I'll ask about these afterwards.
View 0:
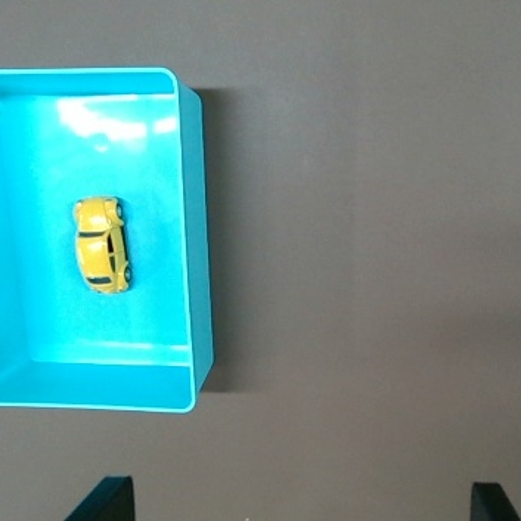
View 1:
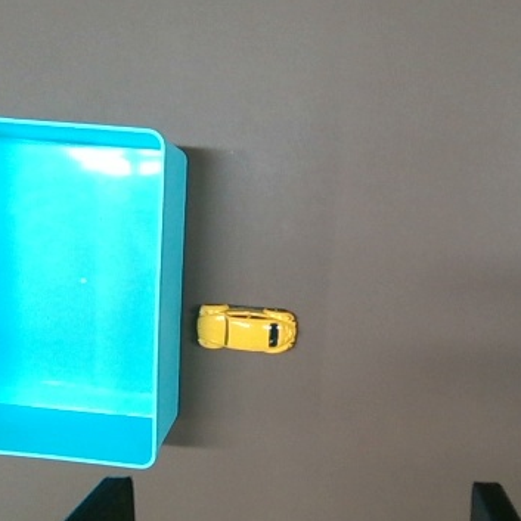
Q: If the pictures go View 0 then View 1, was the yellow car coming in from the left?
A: Yes.
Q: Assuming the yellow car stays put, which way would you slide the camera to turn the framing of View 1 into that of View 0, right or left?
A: Right.
